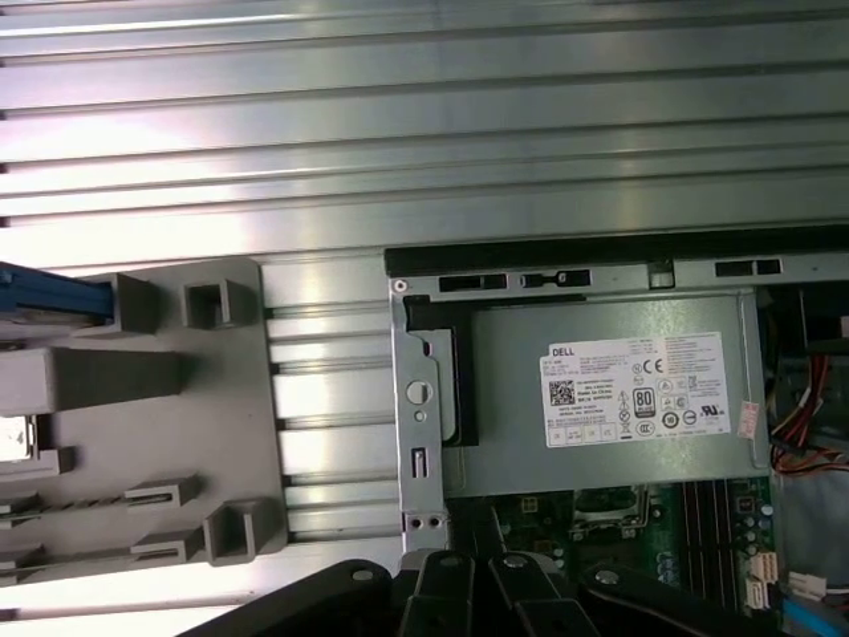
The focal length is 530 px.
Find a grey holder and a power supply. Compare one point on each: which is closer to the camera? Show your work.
Grey holder: pixel (147, 439), depth ~ 36.5 cm
Power supply: pixel (617, 385), depth ~ 21.7 cm
Depths: 21.7 < 36.5
Answer: power supply
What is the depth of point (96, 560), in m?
0.353
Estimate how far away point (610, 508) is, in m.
0.346
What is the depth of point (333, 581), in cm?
9.8
